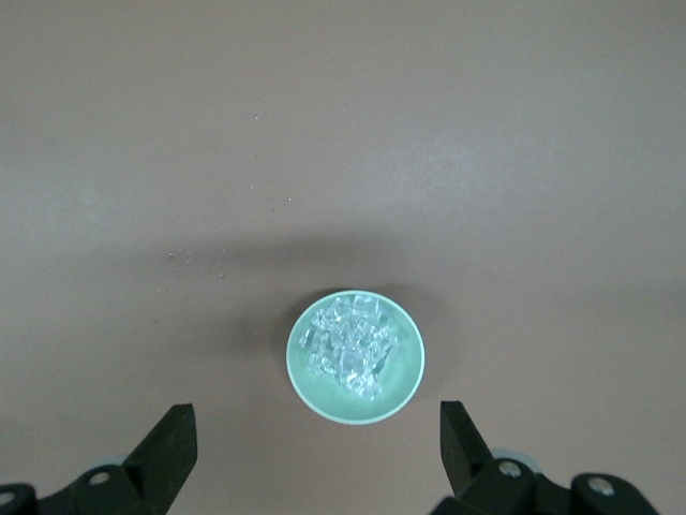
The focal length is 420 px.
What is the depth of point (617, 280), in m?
0.43
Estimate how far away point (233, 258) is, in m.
0.45
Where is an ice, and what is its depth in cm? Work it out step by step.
Position in the image: (351, 350)
Edges: (311, 319), (391, 359)
Size in the image = √((391 - 311)² + (359 - 319)²) = 89 px
Actual size ≈ 9.1 cm
Depth = focal length · actual size / size in the image = 420 · 9.1 / 89 = 42.9 cm
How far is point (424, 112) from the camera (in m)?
0.42
